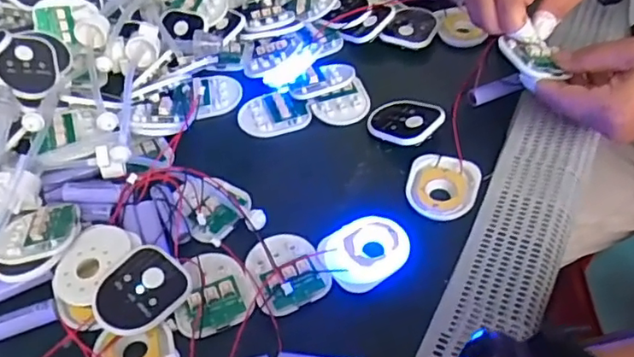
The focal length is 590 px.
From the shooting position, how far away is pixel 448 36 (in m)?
0.54

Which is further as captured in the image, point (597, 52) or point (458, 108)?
point (458, 108)

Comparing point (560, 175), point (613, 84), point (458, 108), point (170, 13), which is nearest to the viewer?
point (613, 84)

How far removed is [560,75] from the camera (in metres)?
0.42

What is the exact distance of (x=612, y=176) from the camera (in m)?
0.65

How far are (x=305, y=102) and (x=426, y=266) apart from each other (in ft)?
0.59

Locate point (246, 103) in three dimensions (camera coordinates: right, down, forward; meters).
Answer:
(-0.059, -0.063, 0.499)

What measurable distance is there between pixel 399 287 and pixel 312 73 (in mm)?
201

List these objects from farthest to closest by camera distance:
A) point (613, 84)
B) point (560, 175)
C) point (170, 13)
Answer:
point (170, 13)
point (560, 175)
point (613, 84)

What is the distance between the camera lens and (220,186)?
43.8cm

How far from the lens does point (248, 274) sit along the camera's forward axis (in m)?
0.39

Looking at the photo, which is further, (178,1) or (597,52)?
(178,1)

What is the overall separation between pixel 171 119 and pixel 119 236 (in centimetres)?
10.7

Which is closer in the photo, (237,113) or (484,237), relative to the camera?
(484,237)

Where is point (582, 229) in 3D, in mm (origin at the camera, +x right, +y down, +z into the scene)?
(288, 55, 644)

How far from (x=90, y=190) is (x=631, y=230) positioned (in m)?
0.56

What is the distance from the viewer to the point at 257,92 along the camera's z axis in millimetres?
509

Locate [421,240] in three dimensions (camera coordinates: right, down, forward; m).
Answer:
(0.070, 0.041, 0.396)

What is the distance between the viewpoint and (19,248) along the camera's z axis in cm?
39.4

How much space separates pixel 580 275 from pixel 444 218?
0.60m

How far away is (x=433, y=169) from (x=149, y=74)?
245 millimetres

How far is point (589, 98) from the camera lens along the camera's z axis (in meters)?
0.39

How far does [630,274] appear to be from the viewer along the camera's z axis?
128.9 cm
